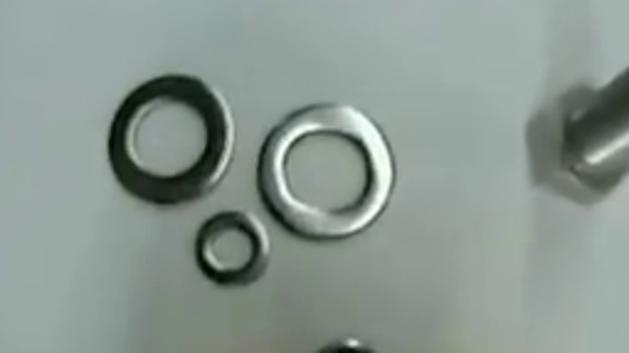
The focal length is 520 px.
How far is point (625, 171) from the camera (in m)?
0.13
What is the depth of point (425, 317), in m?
0.12
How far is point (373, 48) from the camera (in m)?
0.14
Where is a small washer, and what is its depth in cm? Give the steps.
Location: (230, 220)
Opposite edges: (196, 248), (270, 248)
Size in the image = 270 - 196 = 74 px
True size ≈ 1.9 cm
Depth = focal length · true size / size in the image = 520 · 1.9 / 74 = 13.4 cm
